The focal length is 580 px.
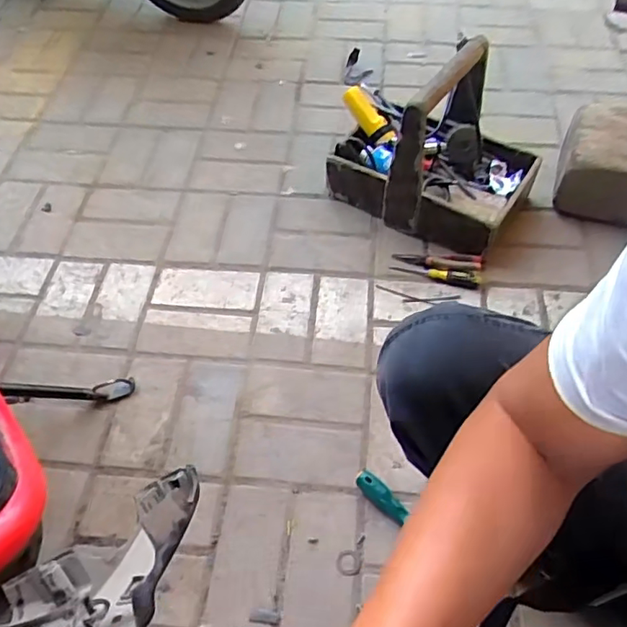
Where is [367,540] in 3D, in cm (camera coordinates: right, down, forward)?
(7.3, 30.9, 78.6)

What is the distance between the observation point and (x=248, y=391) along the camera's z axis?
3.053 feet

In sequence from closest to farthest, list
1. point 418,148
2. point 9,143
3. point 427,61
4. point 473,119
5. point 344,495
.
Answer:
point 344,495 → point 418,148 → point 473,119 → point 9,143 → point 427,61

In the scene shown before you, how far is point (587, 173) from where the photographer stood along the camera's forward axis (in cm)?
107.2

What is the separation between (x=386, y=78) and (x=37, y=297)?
992mm

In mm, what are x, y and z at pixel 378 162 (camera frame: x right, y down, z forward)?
(124, -289, 1109)

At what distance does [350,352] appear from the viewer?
3.195 ft

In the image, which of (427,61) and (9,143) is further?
(427,61)

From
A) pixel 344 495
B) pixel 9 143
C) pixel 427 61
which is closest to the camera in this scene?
pixel 344 495

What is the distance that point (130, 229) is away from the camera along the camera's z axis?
1143mm

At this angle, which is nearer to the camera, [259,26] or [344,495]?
[344,495]

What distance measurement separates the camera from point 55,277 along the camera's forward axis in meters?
1.067

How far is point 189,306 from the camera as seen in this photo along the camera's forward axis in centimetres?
102.9

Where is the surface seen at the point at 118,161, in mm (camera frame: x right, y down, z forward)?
(-424, -330, 1258)

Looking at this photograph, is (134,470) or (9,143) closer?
(134,470)

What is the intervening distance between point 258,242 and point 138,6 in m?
0.957

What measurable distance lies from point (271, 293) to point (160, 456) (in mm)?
341

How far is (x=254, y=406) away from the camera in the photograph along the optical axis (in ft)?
2.994

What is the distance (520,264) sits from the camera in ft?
3.501

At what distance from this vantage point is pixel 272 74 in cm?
148.2

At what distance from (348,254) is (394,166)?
18.1cm

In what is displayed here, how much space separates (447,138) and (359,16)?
2.637 ft

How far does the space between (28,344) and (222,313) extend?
32.8 cm
